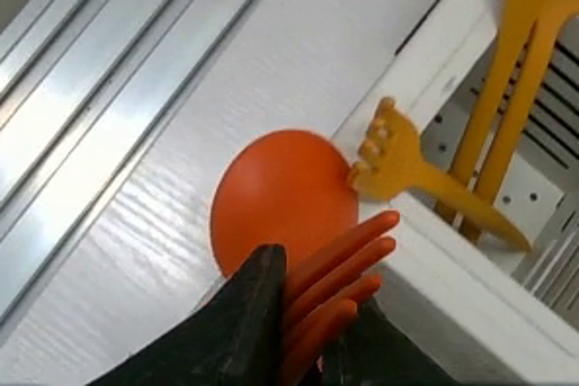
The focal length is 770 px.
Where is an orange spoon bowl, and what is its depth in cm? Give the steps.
Position in the image: (277, 195)
Opposite edges: (210, 207), (354, 193)
Size in pixels = √((354 − 210)² + (207 − 193)²) = 145 px
Actual size ≈ 3.4 cm
Distance from the camera = focal length × actual size ÷ size in pixels = 770 × 3.4 ÷ 145 = 18.1 cm
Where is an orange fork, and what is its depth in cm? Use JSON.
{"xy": [344, 266], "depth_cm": 13.2}
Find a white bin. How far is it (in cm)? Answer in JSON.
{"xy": [548, 324], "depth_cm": 20.3}
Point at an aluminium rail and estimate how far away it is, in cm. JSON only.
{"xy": [63, 141], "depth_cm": 32.8}
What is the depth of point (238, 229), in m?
0.174
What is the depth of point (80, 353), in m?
0.306
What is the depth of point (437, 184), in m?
0.204
